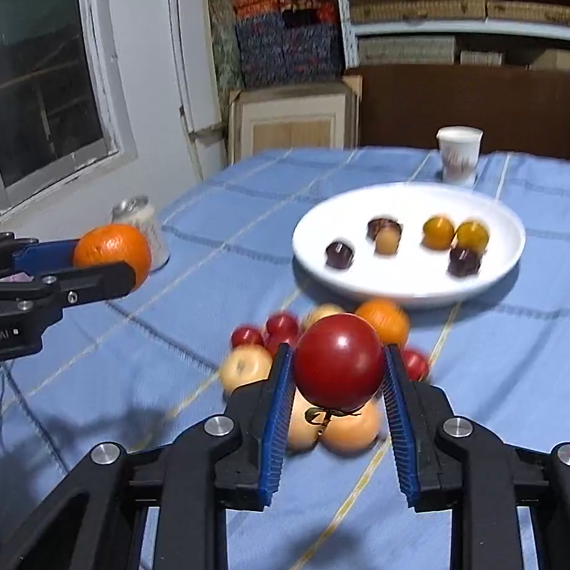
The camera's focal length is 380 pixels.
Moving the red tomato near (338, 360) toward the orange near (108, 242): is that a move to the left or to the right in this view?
Left.
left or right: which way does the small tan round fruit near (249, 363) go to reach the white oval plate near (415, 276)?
Right.
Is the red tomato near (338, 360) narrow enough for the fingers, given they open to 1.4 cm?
No.
